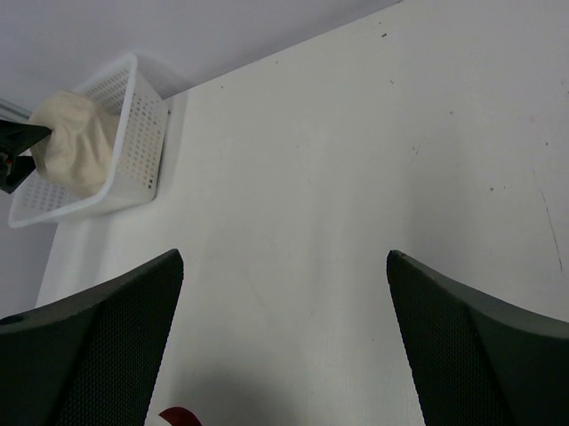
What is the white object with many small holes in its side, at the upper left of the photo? A plastic basket.
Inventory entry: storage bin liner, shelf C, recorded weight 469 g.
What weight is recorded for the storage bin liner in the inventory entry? The recorded weight of the storage bin liner is 469 g.
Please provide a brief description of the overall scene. A largely bare, pale tabletop with small dark marks fills most of the view. At the upper left, a white perforated basket holds a soft-looking beige item, with a black object beside it. Two black gripper fingers extend into view from the lower corners, and part of a dark red object appears at the bottom edge.
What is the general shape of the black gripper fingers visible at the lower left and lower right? Wedge-like, tapering towards the tips.
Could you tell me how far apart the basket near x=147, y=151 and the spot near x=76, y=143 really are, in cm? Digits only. 10.2
